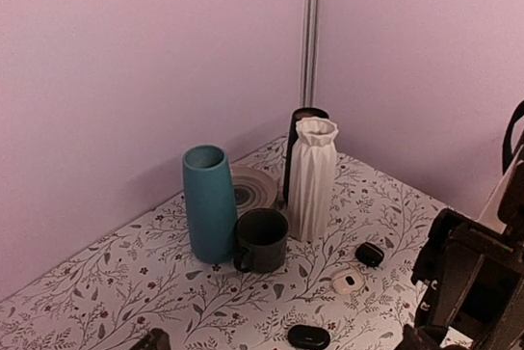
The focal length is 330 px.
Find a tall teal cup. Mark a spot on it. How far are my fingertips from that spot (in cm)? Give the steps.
Where the fingertips would meet: at (286, 348), depth: about 9.4 cm
Tall teal cup: at (207, 180), depth: about 48.4 cm
Ahead = object depth - fingertip depth = 48.4 - 9.4 = 39.0 cm
Right of the fingertips: about -11.6 cm
Down from the fingertips: about -5.3 cm
Distance = sqrt(ahead^2 + right^2 + down^2) = sqrt(39.0^2 + (-11.6)^2 + (-5.3)^2) = 41.0 cm
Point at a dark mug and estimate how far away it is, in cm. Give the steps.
Location: (261, 227)
Opposite edges: (259, 272), (263, 209)
Span in the image = sqrt((263 - 259)^2 + (272 - 209)^2) = 63 px
Real span: about 11.5 cm
Distance = focal length * real span / span in the image = 330 * 11.5 / 63 = 60.2 cm
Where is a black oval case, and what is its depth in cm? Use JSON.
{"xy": [308, 337], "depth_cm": 46.5}
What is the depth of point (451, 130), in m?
0.71
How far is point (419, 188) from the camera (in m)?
0.84
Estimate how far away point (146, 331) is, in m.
0.48
